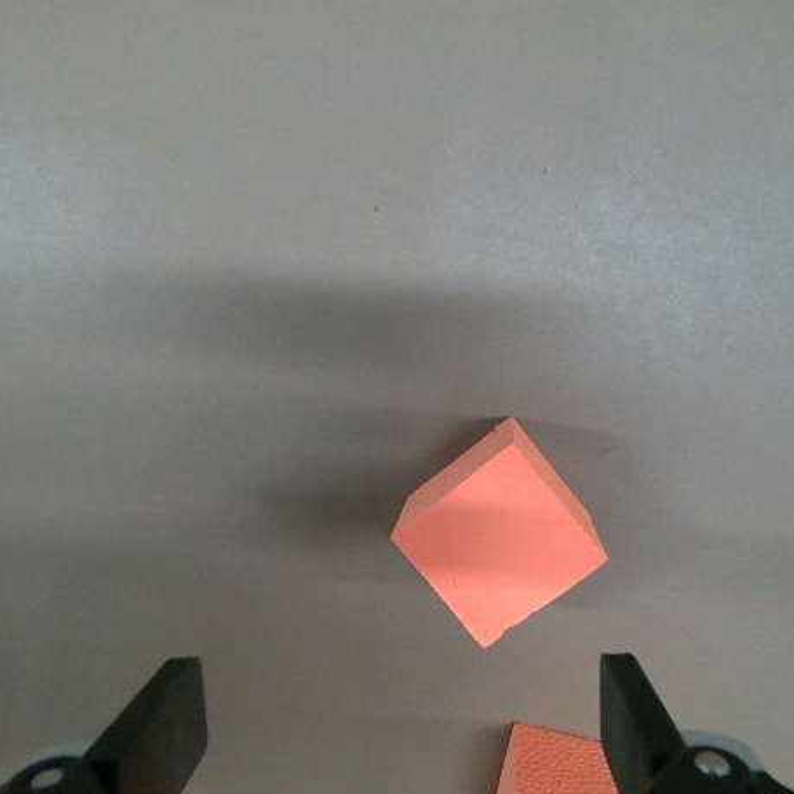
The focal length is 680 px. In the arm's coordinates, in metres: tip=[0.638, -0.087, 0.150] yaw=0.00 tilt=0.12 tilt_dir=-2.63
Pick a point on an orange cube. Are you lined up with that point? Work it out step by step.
Orange cube: pixel (497, 531)
Spot straight below the gripper: (443, 532)
Gap right in the image ≈ 0.021 m
Gap up in the image ≈ 0.001 m
Image right, in the arm's axes = (cos(yaw), sin(yaw)) = (cos(0.00), sin(0.00)) = (1.000, 0.000)
Image up, in the arm's axes = (-sin(yaw), cos(yaw)) = (0.000, 1.000)
Move = gap right × image right + gap up × image up = 0.021 × (1.000, 0.000) + 0.001 × (0.000, 1.000) = (0.021, 0.001) m
New position = tip + move = (0.638, -0.087) + (0.021, 0.001) = (0.659, -0.086) m
Length of the move = √(0.021² + 0.001²) = 0.021 m
Lined up (within 0.02 m)? 0.021 ≥ 0.02, so no
